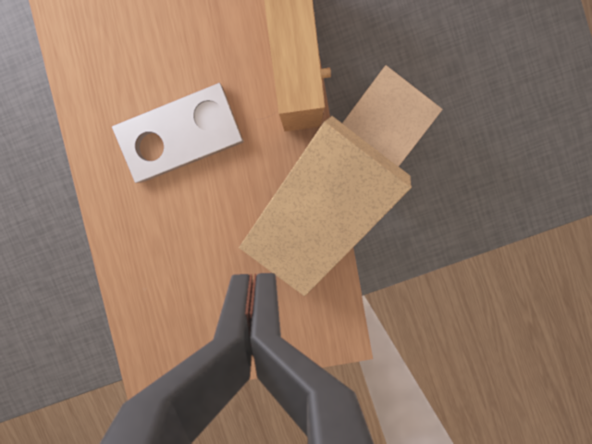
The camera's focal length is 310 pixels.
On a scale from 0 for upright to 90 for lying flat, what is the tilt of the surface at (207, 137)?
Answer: 90 deg.
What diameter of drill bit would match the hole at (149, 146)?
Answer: 27 mm.
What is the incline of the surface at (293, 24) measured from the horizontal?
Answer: 0 deg.
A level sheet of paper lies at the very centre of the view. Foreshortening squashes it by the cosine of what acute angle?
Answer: 5 deg.
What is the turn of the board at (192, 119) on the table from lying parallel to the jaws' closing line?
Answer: 19 deg.
